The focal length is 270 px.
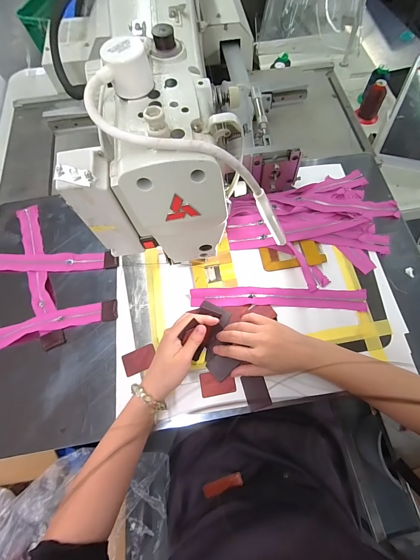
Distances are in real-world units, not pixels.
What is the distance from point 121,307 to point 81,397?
0.15 m

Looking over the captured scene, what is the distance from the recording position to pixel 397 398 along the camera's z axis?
33.1 cm

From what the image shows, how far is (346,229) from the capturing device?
0.48m

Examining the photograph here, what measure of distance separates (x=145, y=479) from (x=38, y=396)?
24.9 centimetres

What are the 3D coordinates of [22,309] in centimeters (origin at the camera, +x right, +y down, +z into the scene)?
(-31.8, 5.3, 49.0)

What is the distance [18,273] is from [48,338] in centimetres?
13.9

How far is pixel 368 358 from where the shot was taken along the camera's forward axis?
1.167ft

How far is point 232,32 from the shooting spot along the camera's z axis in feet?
2.16

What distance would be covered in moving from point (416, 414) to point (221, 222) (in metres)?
0.34

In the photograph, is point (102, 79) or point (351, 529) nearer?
point (102, 79)

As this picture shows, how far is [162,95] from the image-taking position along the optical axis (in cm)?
28.0

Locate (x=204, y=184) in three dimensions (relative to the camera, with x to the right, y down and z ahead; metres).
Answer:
(-0.005, -0.091, 0.269)

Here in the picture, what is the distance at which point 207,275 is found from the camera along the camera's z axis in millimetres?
479

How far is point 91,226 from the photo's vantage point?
310 millimetres

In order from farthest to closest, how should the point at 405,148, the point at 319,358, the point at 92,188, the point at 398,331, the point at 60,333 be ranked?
the point at 405,148 → the point at 60,333 → the point at 398,331 → the point at 319,358 → the point at 92,188

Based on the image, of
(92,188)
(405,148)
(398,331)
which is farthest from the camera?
(405,148)

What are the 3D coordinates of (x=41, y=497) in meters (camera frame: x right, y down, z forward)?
(-0.296, 0.385, 0.492)

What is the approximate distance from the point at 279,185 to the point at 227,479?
531 millimetres

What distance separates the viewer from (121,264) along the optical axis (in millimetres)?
509

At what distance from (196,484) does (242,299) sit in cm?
33.4

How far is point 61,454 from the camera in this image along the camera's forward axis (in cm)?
53.2

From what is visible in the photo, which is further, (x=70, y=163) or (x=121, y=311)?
(x=121, y=311)

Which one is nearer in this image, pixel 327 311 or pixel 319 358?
pixel 319 358
